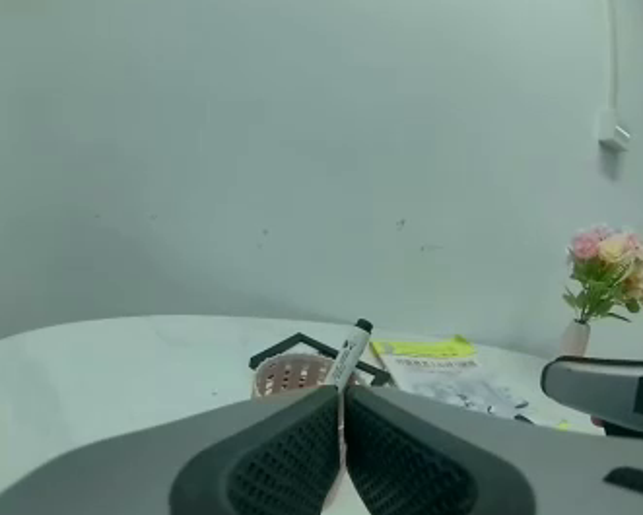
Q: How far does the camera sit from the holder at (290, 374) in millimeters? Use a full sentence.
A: The camera sees the holder at (290, 374) at a depth of 236 mm.
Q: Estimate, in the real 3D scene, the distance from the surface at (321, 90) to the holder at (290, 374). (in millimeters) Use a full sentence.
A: The vector from the surface at (321, 90) to the holder at (290, 374) has a length of 469 mm.
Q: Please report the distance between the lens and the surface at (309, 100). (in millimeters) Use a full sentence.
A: The surface at (309, 100) sits 486 mm from the camera.
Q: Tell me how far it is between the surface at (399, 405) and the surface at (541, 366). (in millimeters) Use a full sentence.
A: The distance separating the surface at (399, 405) and the surface at (541, 366) is roughly 655 mm.
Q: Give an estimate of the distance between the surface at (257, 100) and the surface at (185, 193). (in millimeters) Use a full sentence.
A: Measured in 3D, the distance from the surface at (257, 100) to the surface at (185, 193) is 211 mm.
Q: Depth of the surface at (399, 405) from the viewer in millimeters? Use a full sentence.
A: The camera depth at the surface at (399, 405) is 90 mm.
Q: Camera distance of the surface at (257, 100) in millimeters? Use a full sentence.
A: The camera's distance to the surface at (257, 100) comes out to 480 mm.
